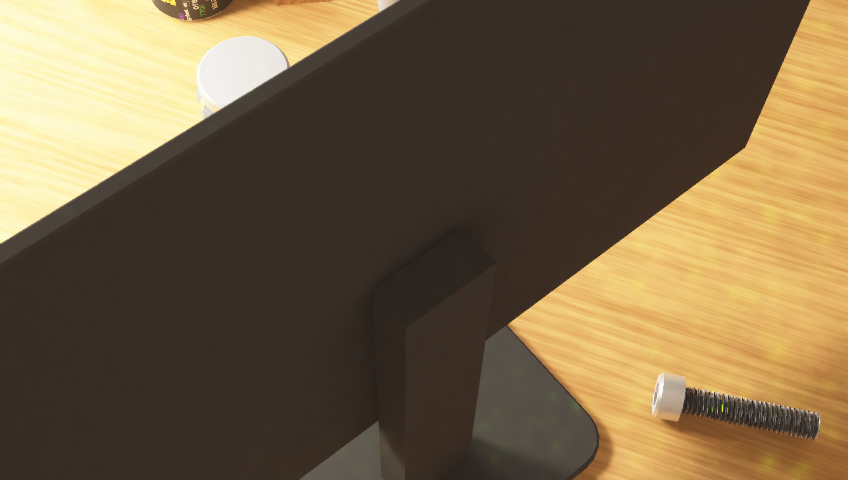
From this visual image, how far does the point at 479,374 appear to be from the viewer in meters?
0.691

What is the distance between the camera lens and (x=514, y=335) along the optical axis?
0.854 metres

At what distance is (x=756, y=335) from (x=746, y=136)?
6.05 inches

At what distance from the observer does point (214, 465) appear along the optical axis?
599mm

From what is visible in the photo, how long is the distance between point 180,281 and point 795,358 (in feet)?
1.794

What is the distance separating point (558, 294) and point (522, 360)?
0.064 m

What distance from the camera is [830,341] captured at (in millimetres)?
866

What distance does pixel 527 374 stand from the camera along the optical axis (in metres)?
0.839

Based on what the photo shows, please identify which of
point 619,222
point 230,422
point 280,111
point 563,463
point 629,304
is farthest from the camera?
point 629,304

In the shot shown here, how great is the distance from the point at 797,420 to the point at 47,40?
64.6 centimetres

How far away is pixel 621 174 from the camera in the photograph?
689 millimetres

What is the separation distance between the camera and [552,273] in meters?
0.737

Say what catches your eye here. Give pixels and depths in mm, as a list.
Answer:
- bolt (730, 409): 817 mm

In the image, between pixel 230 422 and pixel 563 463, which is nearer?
pixel 230 422

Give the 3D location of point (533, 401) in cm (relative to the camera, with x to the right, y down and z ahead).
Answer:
(7.5, 11.0, 83.0)

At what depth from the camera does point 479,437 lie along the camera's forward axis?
32.15 inches

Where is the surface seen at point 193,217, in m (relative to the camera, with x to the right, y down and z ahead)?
(-0.080, -0.008, 0.420)

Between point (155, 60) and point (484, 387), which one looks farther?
point (155, 60)
